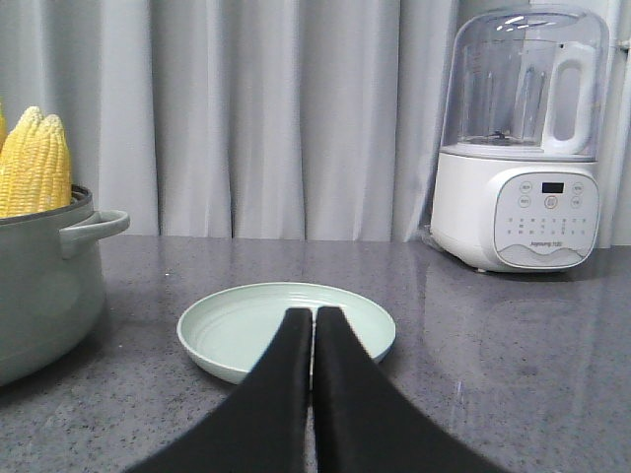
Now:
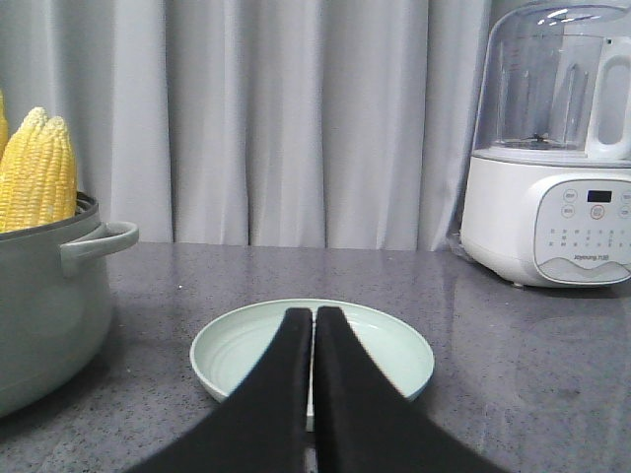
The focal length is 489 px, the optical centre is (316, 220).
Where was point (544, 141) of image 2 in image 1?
[505, 137]
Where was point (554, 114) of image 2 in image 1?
[514, 113]
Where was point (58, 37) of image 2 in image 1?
[47, 39]
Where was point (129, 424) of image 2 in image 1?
[123, 389]
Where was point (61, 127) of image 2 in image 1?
[56, 124]
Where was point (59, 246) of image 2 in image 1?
[58, 230]
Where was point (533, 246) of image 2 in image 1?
[493, 234]
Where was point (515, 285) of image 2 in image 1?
[478, 270]
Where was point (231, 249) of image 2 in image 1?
[215, 241]
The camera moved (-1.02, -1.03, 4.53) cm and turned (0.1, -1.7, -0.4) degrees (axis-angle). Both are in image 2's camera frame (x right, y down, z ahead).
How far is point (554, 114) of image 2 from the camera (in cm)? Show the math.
In image 1: (514, 113)
Lens distortion: small
Corrected for the turn = (514, 113) rotated by (-0.1, 1.7, 0.4) degrees = (532, 114)
Disparity in x = 532 - 554 = -22 px
Pixels from centre = 532 - 316 = 216 px
Depth = (focal length · move right - pixels from centre · move ahead) / disparity = (489 · (-1.02) - 216 · 4.53) / (-22) = (-498.78 - 978.48) / (-22) = -1477.26 / (-22) = 67.1 cm
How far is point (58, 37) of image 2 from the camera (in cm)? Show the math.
In image 1: (47, 39)
Lens distortion: small
Corrected for the turn = (47, 39) rotated by (-0.1, 1.7, 0.4) degrees = (67, 41)
Disparity in x = 67 - 58 = 9 px, too small to triangulate
Estimated depth ≈ 72.1 cm
